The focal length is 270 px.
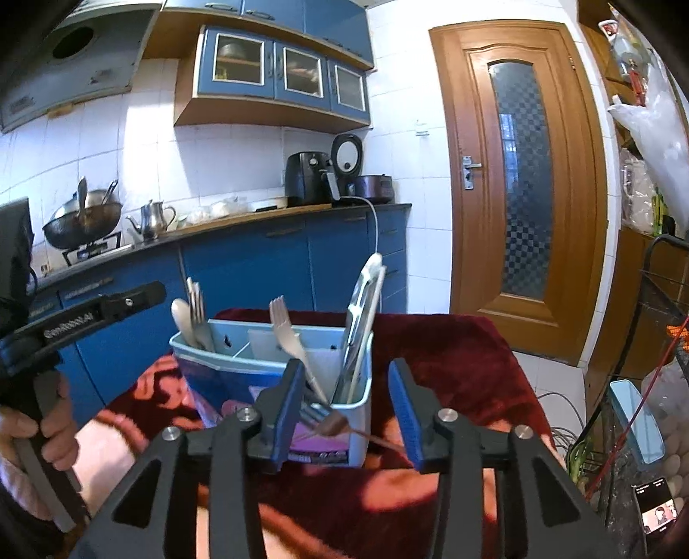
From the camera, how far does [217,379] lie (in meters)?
0.183

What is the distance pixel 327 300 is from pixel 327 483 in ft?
3.026

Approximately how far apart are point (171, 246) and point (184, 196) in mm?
573

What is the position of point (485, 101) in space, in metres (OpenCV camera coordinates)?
(0.714, -1.002, 0.913)

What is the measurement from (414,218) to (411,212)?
0.039 meters

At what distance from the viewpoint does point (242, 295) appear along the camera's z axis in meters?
0.791

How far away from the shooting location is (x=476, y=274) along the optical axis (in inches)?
51.24

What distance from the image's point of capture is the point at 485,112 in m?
0.941

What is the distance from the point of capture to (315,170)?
1134mm

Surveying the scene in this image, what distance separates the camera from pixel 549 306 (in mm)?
1073

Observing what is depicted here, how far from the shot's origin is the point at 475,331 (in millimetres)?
405

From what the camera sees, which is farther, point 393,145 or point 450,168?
point 393,145

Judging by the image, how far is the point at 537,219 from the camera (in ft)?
3.279

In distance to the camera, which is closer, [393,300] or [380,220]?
[380,220]

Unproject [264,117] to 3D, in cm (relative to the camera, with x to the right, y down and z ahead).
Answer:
(-40.6, -90.9, 105.2)

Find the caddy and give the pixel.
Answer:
(275, 370)

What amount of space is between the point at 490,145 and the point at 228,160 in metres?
1.308

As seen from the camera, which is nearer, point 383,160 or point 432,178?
point 432,178
